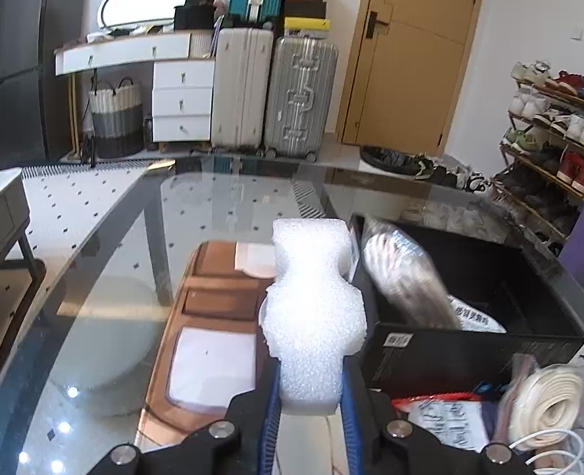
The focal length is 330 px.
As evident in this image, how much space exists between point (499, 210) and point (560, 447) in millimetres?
527

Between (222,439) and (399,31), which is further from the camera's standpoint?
(399,31)

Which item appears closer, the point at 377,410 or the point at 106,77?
the point at 377,410

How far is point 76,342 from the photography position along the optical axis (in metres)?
0.198

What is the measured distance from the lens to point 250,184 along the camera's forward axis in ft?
1.536

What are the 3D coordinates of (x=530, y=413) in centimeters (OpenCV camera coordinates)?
(15.7, 11.0, 14.8)

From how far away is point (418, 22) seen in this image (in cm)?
186.7

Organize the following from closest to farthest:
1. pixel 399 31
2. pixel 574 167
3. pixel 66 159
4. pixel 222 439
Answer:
pixel 222 439 → pixel 574 167 → pixel 66 159 → pixel 399 31

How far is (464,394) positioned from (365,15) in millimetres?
2372

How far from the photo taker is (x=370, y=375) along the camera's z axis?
0.170 m

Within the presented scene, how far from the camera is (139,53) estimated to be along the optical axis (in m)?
1.441

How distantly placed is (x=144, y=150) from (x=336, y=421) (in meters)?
2.061

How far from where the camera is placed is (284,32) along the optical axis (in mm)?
1584

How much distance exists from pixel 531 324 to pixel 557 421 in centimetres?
9.0

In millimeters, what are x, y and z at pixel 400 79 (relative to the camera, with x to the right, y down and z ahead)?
(771, -1188, 2124)

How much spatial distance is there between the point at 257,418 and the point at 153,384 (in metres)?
0.133

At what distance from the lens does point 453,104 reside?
2.237 meters

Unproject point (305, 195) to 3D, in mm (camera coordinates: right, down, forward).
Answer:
(19, -60, 460)

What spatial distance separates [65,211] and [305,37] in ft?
4.864

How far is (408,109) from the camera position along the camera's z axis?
225.8cm

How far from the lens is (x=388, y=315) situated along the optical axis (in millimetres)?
170

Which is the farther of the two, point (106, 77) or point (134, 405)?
point (106, 77)

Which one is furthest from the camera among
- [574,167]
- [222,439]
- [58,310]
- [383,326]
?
[574,167]
